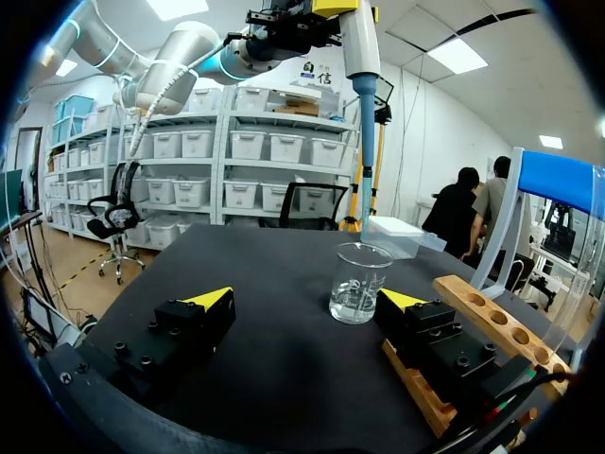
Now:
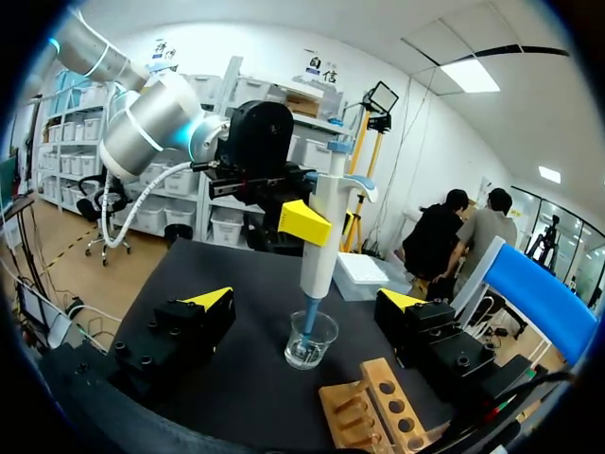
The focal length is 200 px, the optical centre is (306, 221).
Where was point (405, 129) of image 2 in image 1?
[405, 119]
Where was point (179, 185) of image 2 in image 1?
[190, 198]
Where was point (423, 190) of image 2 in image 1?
[432, 178]
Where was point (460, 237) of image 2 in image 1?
[477, 210]
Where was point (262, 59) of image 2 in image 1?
hidden
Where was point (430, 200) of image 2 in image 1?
[441, 185]
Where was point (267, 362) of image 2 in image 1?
[307, 322]
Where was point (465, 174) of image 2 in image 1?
[470, 157]
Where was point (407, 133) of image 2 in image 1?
[408, 123]
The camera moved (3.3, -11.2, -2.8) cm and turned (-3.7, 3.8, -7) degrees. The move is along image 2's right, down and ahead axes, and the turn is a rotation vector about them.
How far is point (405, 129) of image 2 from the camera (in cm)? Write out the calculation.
Match in image 1: (405, 119)
Lens distortion: too large to triangulate
Estimated depth ≈ 217.8 cm
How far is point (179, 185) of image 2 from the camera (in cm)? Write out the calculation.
Match in image 1: (190, 198)
Lens distortion: too large to triangulate
Estimated depth ≈ 142.4 cm
